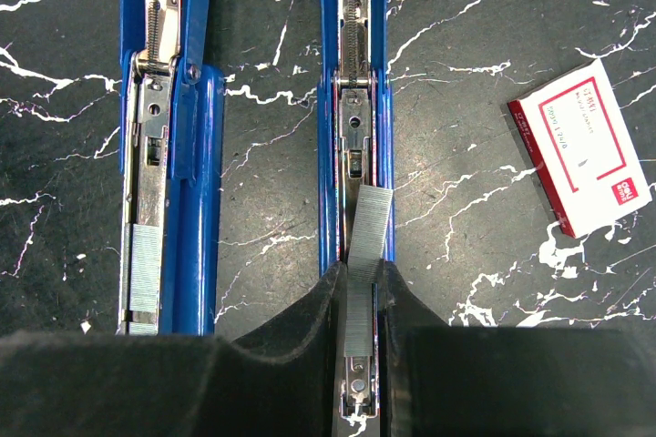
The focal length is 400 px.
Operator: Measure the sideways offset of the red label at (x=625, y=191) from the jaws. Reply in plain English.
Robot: The left/right displacement of the red label at (x=625, y=191) relative to the tool tip is 116 mm right.
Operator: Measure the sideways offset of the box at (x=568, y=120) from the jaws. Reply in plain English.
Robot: The left/right displacement of the box relative to the tool tip is 88 mm right.
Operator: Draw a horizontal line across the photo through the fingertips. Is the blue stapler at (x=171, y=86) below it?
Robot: No.
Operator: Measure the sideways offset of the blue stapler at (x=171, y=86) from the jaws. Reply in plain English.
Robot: The left/right displacement of the blue stapler at (x=171, y=86) relative to the tool tip is 69 mm left.
